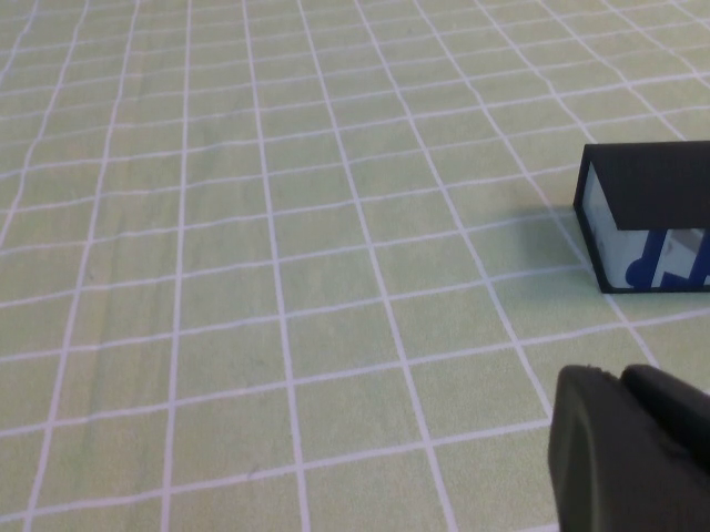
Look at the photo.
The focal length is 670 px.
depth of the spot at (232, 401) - 0.28 m
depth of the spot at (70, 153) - 0.44 m
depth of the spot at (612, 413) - 0.09 m
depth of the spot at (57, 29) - 0.60 m
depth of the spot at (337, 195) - 0.38 m
